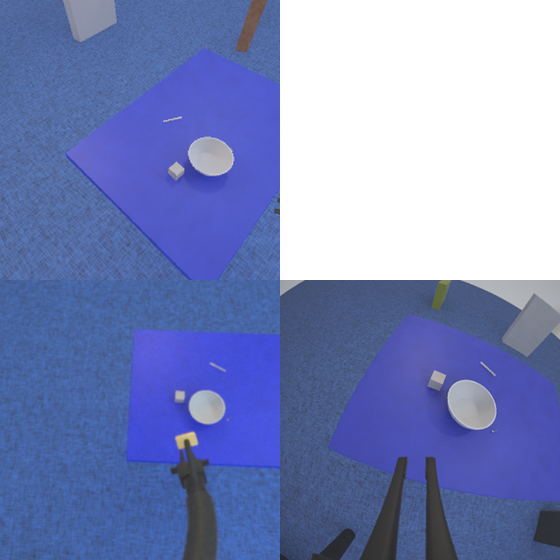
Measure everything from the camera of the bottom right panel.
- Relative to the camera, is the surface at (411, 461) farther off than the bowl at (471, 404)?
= No.
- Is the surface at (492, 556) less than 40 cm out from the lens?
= No.
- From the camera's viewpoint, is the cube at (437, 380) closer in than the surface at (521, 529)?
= Yes.
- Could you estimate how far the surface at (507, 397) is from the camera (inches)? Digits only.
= 15.4
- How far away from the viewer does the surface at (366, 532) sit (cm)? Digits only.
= 75.8
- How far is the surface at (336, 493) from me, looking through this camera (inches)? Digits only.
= 32.4
